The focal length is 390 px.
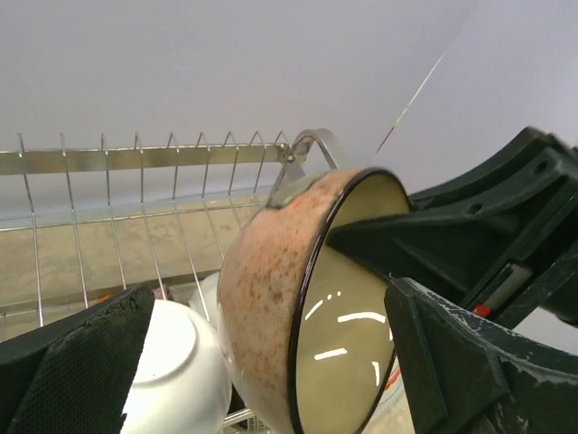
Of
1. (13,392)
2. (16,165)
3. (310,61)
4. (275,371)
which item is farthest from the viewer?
(310,61)

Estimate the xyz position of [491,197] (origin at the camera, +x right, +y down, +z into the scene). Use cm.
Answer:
(9.6, -0.9, 18.0)

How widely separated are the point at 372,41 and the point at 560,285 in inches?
25.56

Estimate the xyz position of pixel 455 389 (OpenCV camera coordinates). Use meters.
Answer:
(0.042, 0.044, 0.097)

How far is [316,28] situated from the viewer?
0.644 m

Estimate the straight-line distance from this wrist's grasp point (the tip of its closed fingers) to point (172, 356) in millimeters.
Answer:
106

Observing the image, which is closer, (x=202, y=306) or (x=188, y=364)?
(x=188, y=364)

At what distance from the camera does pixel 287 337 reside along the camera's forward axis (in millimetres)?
124

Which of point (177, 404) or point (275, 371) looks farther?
point (177, 404)

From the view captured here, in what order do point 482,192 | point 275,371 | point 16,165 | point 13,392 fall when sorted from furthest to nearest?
point 16,165 > point 482,192 > point 275,371 > point 13,392

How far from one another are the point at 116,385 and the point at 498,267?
6.66 inches

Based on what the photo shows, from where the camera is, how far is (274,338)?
0.128 meters

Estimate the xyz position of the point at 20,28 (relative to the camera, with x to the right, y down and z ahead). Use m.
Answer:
(-0.321, -0.225, 0.467)

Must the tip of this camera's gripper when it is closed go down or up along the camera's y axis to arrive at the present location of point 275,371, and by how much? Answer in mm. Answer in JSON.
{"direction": "down", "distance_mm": 25}

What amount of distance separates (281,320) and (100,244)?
65.2 cm

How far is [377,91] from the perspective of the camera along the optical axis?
2.731 feet

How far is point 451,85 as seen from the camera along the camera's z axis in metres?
0.803

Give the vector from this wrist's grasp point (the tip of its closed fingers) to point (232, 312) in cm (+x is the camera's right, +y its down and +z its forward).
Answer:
(-1.7, 1.0, 0.0)

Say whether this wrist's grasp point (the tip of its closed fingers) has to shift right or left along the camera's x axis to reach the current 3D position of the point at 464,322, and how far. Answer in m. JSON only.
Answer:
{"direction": "right", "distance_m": 0.051}

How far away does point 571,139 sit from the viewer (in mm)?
622

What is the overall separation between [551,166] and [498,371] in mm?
121

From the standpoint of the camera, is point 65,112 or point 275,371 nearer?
point 275,371

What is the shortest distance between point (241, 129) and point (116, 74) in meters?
0.252

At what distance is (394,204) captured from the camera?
20.7 cm

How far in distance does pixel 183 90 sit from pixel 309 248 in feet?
1.886

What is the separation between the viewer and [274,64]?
2.181ft

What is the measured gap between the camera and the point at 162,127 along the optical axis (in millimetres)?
671
